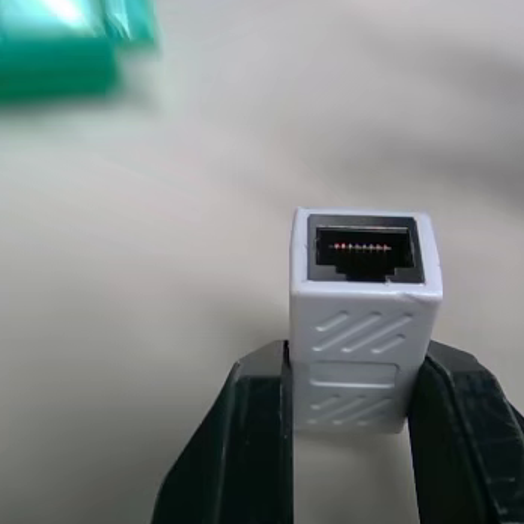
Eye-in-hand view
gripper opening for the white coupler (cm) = 2.0
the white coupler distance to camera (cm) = 8.2
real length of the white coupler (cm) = 3.5
